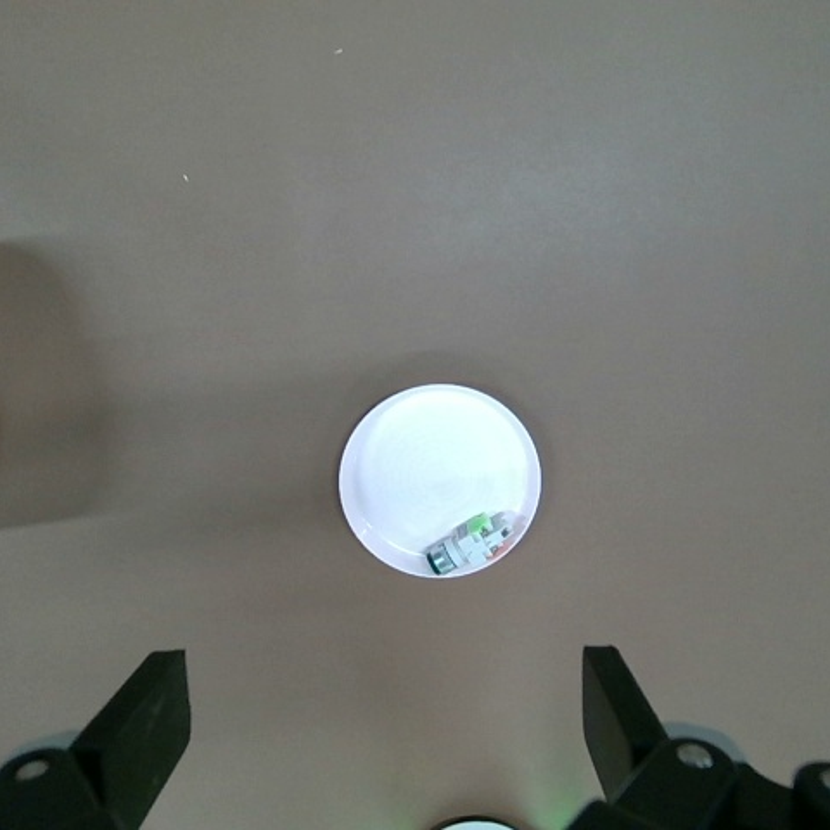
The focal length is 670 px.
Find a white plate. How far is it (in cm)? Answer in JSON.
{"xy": [438, 457], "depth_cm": 62.2}
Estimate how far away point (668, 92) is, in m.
0.56
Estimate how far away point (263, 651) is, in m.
0.66
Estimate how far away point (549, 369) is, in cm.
61.1
